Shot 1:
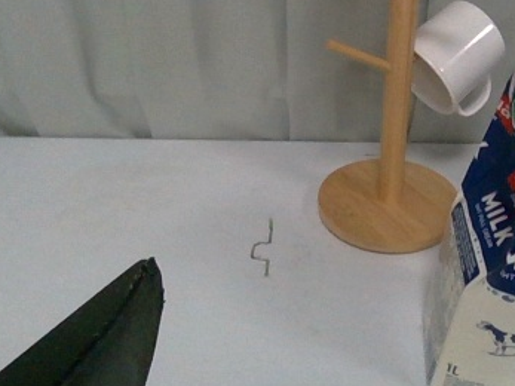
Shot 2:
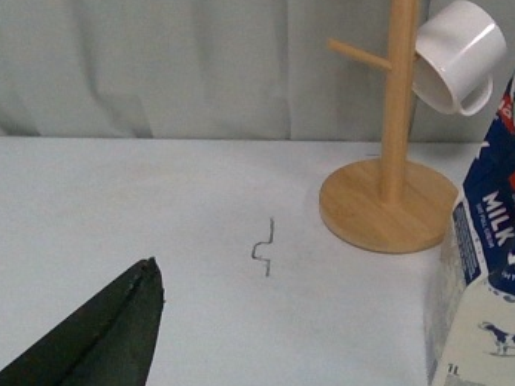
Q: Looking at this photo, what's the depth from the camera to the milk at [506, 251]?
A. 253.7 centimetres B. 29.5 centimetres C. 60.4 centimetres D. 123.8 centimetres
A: B
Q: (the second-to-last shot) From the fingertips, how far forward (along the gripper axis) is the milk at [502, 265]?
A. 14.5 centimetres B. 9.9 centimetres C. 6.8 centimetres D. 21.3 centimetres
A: A
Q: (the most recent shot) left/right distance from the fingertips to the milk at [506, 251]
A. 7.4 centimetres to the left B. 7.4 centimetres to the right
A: B
